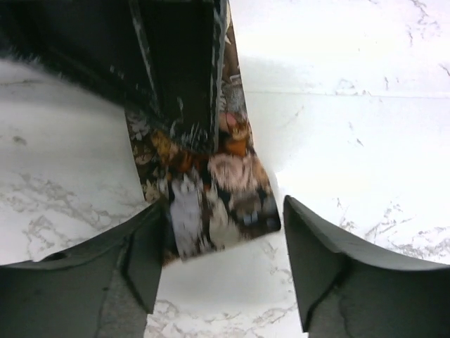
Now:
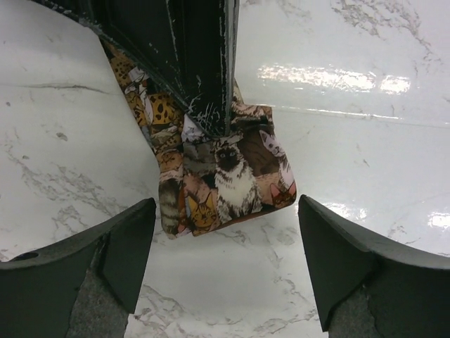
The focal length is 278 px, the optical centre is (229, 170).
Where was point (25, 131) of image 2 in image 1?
out of view
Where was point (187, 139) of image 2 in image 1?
moved
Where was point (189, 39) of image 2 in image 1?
moved
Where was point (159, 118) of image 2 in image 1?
moved
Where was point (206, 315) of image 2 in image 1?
[203, 312]
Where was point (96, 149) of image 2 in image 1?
[62, 152]
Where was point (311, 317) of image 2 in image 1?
hidden
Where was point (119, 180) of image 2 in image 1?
[93, 184]
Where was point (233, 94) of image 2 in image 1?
moved
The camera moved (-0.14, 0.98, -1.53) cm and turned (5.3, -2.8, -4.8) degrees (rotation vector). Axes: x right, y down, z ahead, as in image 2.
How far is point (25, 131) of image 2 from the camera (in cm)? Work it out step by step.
In image 1: out of view, so can't triangulate
Depth by eye ~ 17.1 cm
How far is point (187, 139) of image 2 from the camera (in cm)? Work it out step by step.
In image 1: it moved, so can't triangulate
Depth by eye ~ 14.9 cm
